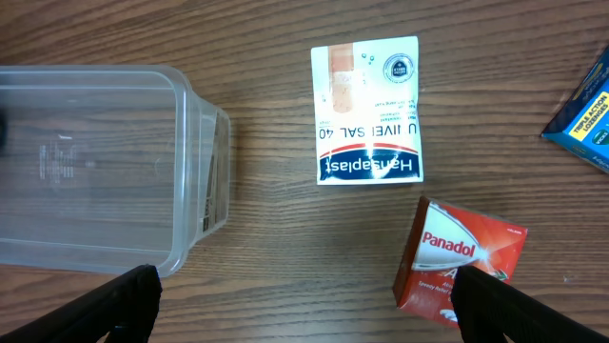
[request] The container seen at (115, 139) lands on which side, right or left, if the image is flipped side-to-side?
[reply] right
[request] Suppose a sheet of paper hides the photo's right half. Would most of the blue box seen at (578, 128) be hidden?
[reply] yes
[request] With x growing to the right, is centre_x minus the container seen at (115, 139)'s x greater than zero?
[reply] yes
